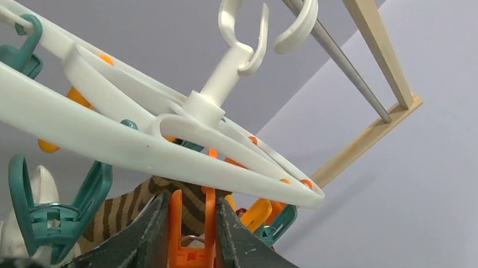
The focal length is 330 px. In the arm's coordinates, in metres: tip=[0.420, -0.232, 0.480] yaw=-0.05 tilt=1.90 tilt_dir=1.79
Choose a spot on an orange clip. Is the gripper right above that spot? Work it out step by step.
Orange clip: pixel (187, 260)
Spot straight below the gripper: (194, 204)
Gap right in the image: about 0.012 m (as if seen from straight overhead; perspective puts the point's pixel left of the landing spot)
Gap up in the image: about -0.011 m
Image right, in the arm's axes = (cos(yaw), sin(yaw)) = (cos(-0.05), sin(-0.05)) = (0.999, -0.050)
Image up, in the arm's axes = (-sin(yaw), cos(yaw)) = (0.050, 0.999)
Move = gap right * image right + gap up * image up = 0.012 * (0.999, -0.050) + (-0.011) * (0.050, 0.999) = (0.011, -0.012) m
New position = tip + move = (0.420, -0.232) + (0.011, -0.012) = (0.431, -0.244) m
Length of the move = sqrt(0.011^2 + (-0.012)^2) = 0.016 m
Lined up (within 0.02 m)? 0.016 < 0.02, so yes
